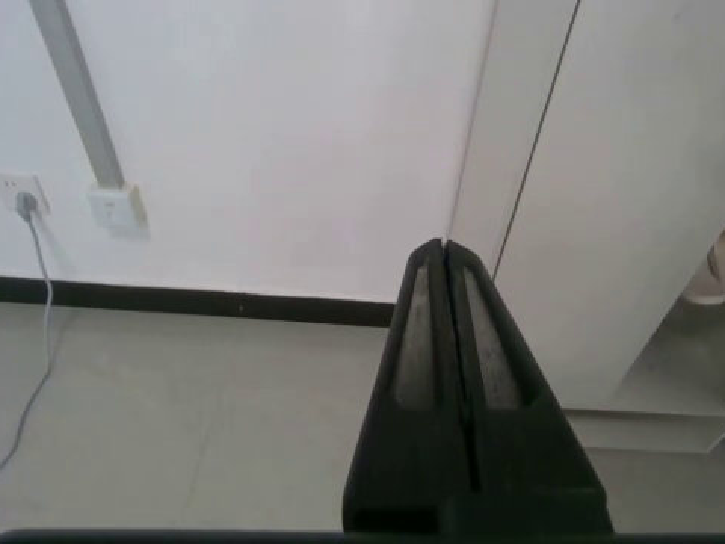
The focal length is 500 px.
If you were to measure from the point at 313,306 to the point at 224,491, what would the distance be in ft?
1.33

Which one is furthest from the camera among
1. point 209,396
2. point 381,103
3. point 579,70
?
point 209,396

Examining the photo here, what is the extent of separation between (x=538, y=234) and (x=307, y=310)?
2.076ft

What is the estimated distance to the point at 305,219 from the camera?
37.59 inches

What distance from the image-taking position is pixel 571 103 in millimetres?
468

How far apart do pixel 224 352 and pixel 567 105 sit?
84.2 cm

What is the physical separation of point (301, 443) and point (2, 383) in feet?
1.97

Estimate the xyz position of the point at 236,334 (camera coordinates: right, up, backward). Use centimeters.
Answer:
(-27.6, -13.8, -109.5)

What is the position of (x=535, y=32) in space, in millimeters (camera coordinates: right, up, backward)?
(154, 214, -427)

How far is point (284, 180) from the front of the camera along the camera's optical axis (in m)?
0.90

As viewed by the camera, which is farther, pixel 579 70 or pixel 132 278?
pixel 132 278

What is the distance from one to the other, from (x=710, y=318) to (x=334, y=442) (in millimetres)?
792

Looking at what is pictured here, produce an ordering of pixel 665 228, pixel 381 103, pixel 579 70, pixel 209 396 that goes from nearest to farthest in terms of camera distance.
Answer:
pixel 579 70 → pixel 665 228 → pixel 381 103 → pixel 209 396

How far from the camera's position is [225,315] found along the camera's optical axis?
3.656 ft

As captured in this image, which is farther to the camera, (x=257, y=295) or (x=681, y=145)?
(x=257, y=295)

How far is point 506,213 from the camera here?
0.56 meters

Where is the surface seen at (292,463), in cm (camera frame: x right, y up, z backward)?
(-13.0, -35.4, -91.0)

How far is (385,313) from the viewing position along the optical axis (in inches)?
43.13

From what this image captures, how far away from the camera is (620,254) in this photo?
602 mm

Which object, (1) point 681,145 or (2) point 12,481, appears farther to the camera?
(2) point 12,481

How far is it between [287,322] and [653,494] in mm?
831

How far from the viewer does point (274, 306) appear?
1.10m

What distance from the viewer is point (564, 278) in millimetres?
631
